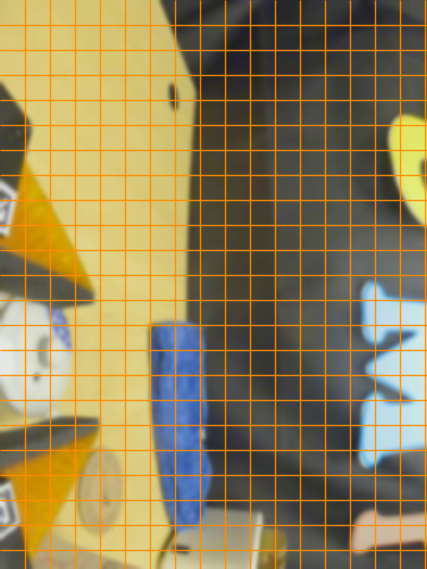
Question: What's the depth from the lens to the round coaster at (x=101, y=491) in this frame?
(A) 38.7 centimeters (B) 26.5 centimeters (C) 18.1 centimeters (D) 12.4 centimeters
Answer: B

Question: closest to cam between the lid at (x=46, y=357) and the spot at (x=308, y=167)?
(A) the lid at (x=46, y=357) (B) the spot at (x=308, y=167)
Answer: A

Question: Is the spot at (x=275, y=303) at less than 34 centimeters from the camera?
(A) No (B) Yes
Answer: A

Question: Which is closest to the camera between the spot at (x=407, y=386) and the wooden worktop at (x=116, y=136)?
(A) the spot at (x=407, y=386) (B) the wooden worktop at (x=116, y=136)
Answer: B

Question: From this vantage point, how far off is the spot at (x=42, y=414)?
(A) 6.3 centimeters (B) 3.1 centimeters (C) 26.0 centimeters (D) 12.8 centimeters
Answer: D

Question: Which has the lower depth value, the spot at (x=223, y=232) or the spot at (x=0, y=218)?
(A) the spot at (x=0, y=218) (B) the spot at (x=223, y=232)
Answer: A

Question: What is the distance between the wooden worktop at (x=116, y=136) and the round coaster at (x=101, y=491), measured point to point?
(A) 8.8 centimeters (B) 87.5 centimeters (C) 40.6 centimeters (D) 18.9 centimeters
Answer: C

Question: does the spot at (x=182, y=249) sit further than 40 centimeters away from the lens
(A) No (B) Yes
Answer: B

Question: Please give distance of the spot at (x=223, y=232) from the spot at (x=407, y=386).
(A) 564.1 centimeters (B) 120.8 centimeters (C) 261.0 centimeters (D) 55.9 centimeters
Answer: D

